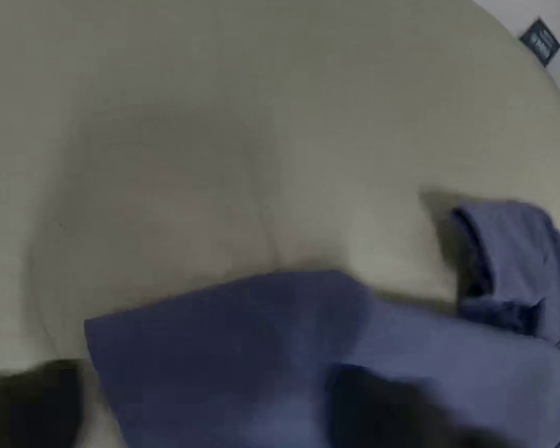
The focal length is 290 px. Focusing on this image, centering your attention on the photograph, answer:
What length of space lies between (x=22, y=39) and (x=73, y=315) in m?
0.19

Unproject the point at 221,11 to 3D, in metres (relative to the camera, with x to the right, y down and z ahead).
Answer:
(-0.032, -0.152, 0.172)

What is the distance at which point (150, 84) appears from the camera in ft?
0.44

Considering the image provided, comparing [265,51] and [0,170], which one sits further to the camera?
[265,51]

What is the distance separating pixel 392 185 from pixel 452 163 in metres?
0.08

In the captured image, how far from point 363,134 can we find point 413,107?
7.0 cm

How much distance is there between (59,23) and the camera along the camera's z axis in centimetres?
12.9

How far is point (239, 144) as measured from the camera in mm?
141

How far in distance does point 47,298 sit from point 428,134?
0.829 feet

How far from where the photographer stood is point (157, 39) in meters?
0.15

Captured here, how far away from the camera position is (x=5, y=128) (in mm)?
101

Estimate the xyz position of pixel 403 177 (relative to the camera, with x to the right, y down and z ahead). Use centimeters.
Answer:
(7.8, -2.9, 17.4)

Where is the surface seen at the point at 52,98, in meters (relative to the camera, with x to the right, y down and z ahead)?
(-0.116, -0.071, 0.114)

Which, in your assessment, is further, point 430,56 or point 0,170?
point 430,56

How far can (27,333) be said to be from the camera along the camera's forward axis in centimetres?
8.4

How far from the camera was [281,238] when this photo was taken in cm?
13.4

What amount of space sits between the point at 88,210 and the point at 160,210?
3.3cm

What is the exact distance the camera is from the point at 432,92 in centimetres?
22.5

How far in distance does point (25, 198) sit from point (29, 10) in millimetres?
170

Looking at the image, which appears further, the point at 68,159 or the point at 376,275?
the point at 376,275

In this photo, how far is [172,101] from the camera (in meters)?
0.14

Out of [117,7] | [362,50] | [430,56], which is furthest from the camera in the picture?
[430,56]

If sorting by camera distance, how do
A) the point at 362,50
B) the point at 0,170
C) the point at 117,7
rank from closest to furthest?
the point at 0,170
the point at 117,7
the point at 362,50
